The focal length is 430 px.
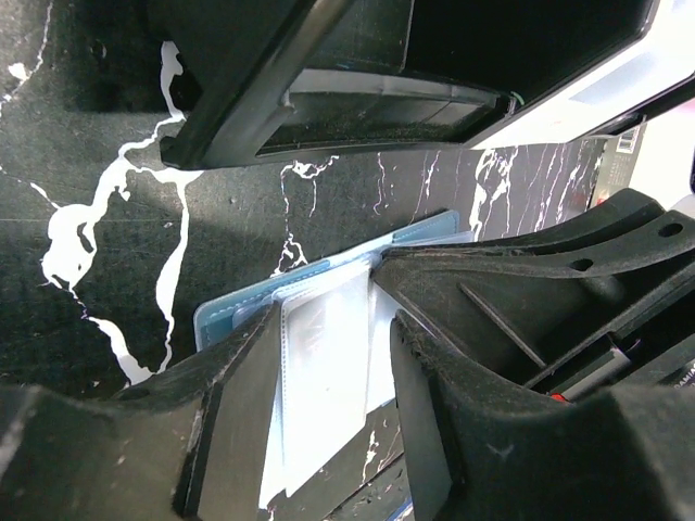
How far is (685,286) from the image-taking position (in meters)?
0.15

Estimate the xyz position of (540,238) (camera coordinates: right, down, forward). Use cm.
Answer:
(8.9, -1.1, 18.8)

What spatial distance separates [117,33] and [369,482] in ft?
0.93

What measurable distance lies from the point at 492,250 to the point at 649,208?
6.5 cm

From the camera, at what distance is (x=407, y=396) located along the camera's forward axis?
0.337 feet

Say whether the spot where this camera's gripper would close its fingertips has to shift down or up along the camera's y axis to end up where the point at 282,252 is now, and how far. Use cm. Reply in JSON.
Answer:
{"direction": "up", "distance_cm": 2.3}

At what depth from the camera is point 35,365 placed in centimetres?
10.3

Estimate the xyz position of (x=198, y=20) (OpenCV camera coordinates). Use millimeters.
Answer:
(-26, -45, 79)

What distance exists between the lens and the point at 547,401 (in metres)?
0.07

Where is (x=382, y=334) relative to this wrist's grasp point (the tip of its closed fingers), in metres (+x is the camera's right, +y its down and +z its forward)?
(0.022, 0.015, 0.051)

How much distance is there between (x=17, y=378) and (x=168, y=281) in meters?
0.04

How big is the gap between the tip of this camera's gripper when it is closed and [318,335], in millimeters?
20

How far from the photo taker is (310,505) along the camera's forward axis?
0.753 feet

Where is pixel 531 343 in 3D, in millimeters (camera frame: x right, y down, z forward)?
(81, 34, 179)

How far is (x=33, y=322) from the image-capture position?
100mm

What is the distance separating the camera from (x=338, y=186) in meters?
0.16

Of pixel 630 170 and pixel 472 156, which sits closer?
pixel 472 156

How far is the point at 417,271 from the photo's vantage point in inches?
7.08

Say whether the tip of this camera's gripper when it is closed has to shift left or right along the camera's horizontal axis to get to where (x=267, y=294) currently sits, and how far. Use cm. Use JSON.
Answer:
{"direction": "left", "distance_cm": 2.4}

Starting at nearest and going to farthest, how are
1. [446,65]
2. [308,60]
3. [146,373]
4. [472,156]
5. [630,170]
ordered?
[308,60]
[146,373]
[446,65]
[472,156]
[630,170]

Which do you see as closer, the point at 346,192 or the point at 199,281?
the point at 199,281

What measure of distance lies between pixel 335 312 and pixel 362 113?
0.09 meters

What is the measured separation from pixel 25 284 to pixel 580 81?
0.546ft

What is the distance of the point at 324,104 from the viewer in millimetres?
89

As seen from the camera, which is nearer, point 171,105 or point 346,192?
point 171,105

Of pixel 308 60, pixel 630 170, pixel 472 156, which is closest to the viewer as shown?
pixel 308 60

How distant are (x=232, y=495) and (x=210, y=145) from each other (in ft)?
0.22
